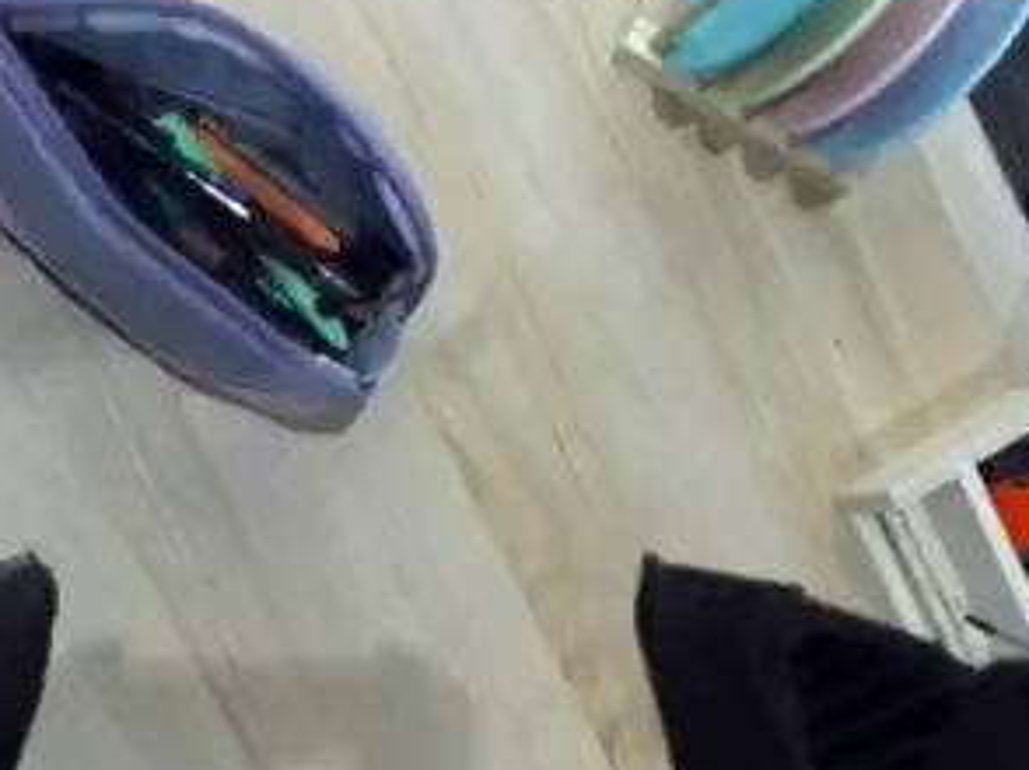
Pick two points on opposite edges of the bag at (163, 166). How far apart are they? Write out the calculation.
True size ≈ 11.8 cm
Edge pixels: (71, 295), (257, 36)
Apparent size = √((257 − 71)² + (295 − 36)²) = 319 px
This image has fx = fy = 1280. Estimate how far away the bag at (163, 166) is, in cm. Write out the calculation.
Depth = focal length × true size / apparent size = 1280 × 11.8 / 319 = 47.3 cm
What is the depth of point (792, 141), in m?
0.56
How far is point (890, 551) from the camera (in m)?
0.58
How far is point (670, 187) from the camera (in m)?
0.58
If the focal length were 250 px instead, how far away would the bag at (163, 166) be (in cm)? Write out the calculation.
Depth = focal length × true size / apparent size = 250 × 11.8 / 319 = 9.2 cm
